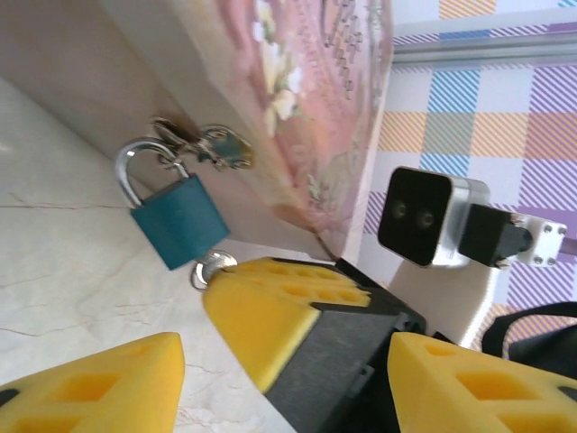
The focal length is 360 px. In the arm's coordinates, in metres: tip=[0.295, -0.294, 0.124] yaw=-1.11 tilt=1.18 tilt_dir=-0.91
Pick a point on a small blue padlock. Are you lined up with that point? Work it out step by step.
Small blue padlock: at (178, 218)
Where the gripper would land, going straight down: (30, 285)
Gap right in the picture: about 0.000 m
Gap up in the picture: about 0.034 m
Picture right, in the arm's axes = (cos(yaw), sin(yaw)) = (cos(-1.11), sin(-1.11)) = (0.445, -0.896)
Picture up, in the arm's axes = (-sin(yaw), cos(yaw)) = (0.896, 0.445)
Move = gap right * picture right + gap up * picture up = 0.000 * (0.445, -0.896) + 0.034 * (0.896, 0.445) = (0.030, 0.015) m
Goal = tip + move = (0.295, -0.294) + (0.030, 0.015) = (0.325, -0.279) m
Length of the move = sqrt(0.030^2 + 0.015^2) = 0.034 m
Lined up (within 0.02 m)? 0.034 >= 0.02, so no
